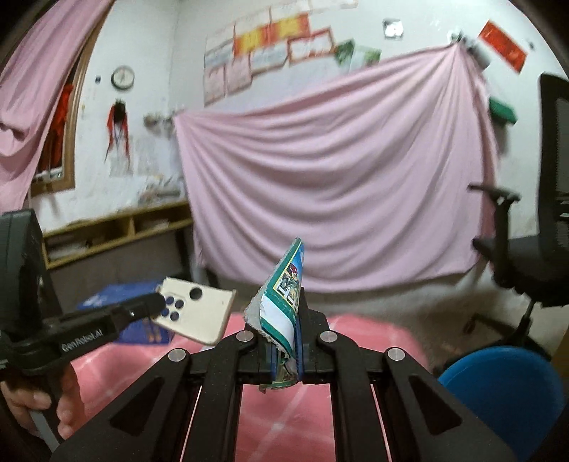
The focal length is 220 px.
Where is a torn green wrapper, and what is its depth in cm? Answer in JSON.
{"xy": [285, 302], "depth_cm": 9.5}
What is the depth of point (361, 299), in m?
1.07
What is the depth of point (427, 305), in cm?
90.9
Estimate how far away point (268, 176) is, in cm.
106.6
